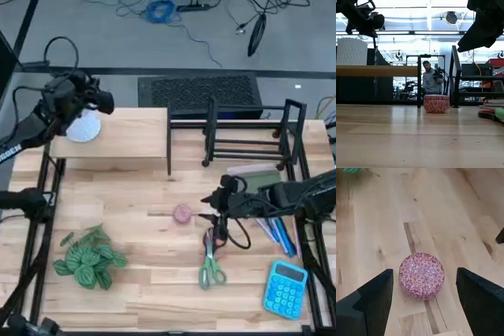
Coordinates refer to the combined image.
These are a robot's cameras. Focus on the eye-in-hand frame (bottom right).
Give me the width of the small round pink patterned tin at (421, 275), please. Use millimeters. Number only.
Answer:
60
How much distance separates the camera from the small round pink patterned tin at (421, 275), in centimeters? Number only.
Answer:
22.7
